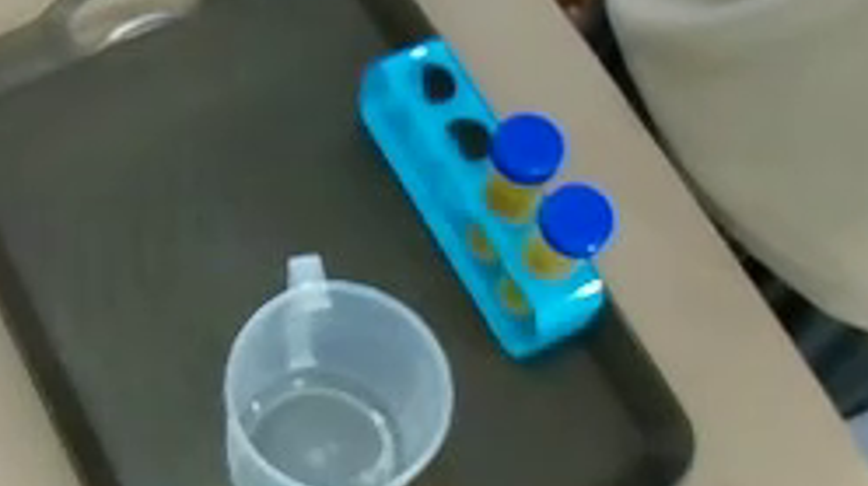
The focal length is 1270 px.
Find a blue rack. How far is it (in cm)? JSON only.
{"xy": [425, 113], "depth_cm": 64.9}
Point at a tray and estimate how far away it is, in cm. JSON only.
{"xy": [138, 148], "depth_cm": 69.5}
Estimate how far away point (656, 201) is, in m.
0.708
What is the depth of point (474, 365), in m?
0.656
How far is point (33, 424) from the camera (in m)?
0.632
